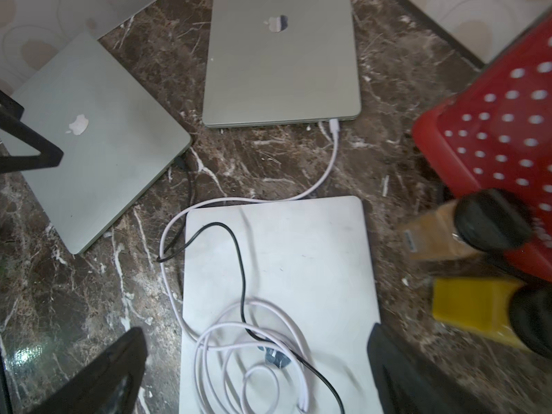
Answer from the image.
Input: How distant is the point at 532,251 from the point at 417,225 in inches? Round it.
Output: My estimate is 4 in.
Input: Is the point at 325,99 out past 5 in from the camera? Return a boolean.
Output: True
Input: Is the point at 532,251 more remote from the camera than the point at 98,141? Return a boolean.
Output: False
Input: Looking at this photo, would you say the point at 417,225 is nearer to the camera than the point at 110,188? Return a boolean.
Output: True
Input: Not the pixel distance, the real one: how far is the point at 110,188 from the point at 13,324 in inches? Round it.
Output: I'd say 8 in.
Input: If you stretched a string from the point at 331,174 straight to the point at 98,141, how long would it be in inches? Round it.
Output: Just about 13 in.
